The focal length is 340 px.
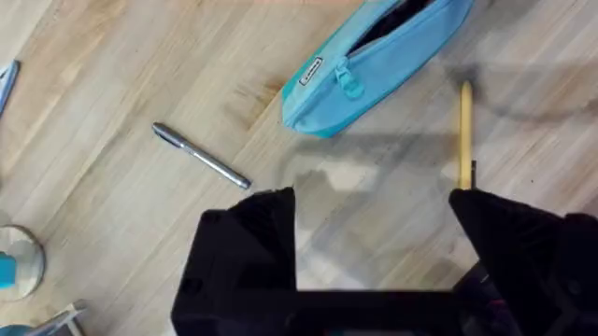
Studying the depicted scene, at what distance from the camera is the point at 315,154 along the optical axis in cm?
39.2

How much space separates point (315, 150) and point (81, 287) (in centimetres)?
35.9

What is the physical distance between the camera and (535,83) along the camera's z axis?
0.350 metres

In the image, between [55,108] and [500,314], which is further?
[55,108]

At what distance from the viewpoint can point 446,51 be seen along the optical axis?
1.196ft

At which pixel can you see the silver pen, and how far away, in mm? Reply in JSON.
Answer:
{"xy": [202, 156], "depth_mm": 413}

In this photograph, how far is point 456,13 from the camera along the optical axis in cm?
29.8

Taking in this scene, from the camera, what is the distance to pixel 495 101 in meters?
0.357

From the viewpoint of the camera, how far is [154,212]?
42.9 cm

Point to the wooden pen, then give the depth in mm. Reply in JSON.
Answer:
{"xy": [464, 135], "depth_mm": 357}

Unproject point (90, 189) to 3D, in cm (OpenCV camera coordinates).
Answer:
(-27.0, 2.4, 44.5)

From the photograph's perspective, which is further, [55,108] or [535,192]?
[55,108]

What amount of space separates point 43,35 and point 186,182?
281mm

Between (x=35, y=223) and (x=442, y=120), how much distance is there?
535 millimetres

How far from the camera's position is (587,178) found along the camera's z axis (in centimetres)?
34.4

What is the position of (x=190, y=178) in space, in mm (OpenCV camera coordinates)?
(-131, 9, 420)

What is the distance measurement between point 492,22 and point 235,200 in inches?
13.45

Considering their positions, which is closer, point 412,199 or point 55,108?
point 412,199

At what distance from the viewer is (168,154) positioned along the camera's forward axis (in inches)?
16.70
